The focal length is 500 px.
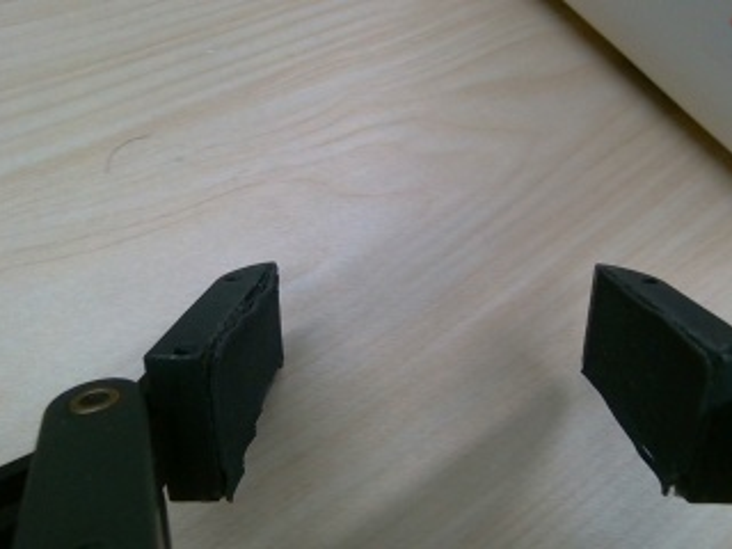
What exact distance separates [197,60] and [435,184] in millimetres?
78

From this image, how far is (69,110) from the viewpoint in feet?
0.446

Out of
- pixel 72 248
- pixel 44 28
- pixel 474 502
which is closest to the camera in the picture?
pixel 474 502

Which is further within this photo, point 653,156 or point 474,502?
point 653,156

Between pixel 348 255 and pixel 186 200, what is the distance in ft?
0.140

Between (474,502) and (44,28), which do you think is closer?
(474,502)

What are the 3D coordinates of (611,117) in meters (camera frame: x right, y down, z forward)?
(0.073, -0.046, 0.142)

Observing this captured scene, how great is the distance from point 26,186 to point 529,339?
0.126 meters

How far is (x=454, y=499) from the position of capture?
9.7cm

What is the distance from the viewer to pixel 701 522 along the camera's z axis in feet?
0.316

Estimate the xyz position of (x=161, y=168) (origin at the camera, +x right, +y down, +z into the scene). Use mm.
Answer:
(-52, -27, 129)

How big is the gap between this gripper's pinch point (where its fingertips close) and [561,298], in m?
0.031

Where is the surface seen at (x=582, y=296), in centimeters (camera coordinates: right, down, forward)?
(5.2, 0.5, 11.7)

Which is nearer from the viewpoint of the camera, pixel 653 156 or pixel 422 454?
pixel 422 454

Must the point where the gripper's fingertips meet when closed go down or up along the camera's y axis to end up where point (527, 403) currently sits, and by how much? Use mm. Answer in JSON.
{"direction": "down", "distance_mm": 20}

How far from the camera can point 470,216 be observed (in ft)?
0.413

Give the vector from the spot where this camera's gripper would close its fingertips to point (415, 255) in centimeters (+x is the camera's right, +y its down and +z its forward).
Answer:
(-0.4, -1.2, 0.8)

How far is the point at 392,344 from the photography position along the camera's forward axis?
0.111m

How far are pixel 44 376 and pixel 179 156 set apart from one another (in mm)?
60

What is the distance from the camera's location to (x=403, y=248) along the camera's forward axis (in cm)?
12.1

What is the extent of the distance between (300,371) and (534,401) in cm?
5.1

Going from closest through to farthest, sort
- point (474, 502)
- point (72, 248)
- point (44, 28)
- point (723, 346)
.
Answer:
1. point (723, 346)
2. point (474, 502)
3. point (72, 248)
4. point (44, 28)

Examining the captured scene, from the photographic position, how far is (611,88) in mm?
148

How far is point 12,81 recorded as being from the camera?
0.457 ft

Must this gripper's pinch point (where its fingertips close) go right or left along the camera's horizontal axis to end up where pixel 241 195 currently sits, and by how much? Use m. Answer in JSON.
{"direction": "left", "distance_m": 0.047}

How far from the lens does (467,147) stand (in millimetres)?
135

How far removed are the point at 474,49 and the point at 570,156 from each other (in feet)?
0.154
